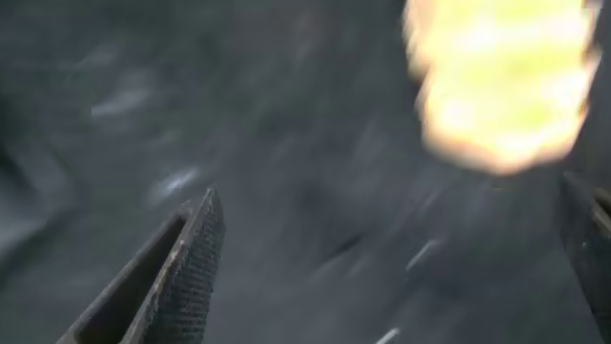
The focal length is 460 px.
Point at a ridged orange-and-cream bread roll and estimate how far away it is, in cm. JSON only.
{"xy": [499, 17], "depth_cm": 14.0}
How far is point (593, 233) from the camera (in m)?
0.10
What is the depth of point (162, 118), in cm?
16.5
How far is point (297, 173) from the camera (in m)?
0.18
